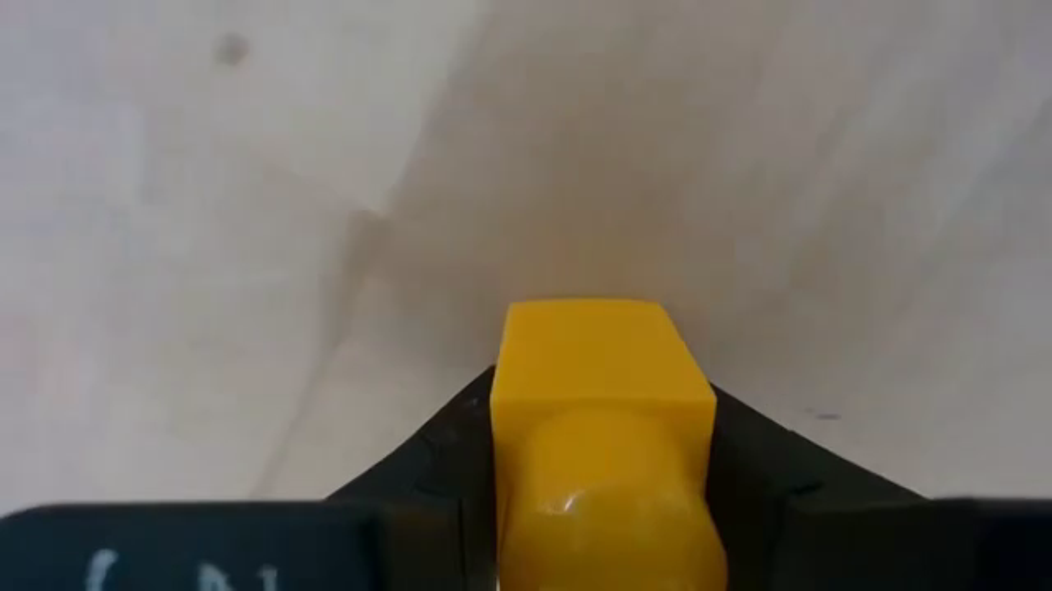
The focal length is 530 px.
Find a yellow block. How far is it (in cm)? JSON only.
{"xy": [604, 399], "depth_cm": 7.2}
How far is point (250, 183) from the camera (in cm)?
10.3
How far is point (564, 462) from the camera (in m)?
0.067
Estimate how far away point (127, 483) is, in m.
0.128
